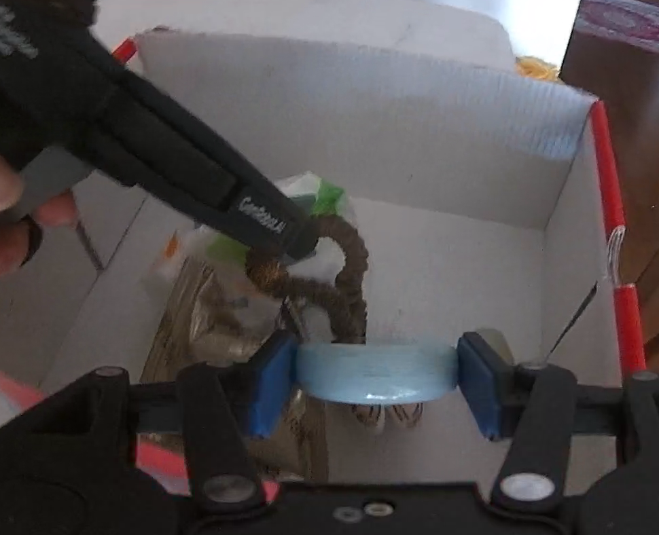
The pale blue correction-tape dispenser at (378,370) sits 0.118 meters from the camera.
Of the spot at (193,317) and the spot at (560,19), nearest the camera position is the spot at (193,317).
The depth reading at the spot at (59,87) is 0.096 meters.
